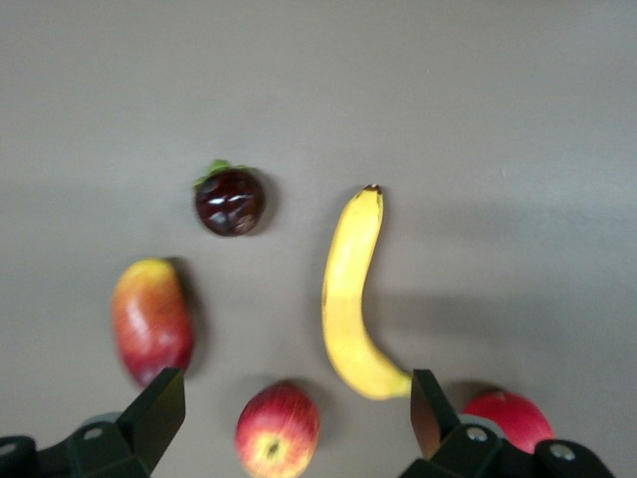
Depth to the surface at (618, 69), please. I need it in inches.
12.2 in
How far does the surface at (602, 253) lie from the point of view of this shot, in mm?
324 mm
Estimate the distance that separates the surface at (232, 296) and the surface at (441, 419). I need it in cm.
28.1 cm
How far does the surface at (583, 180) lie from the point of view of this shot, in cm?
32.1 cm
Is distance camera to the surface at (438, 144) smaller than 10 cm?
no
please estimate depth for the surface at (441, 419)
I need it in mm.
115 mm
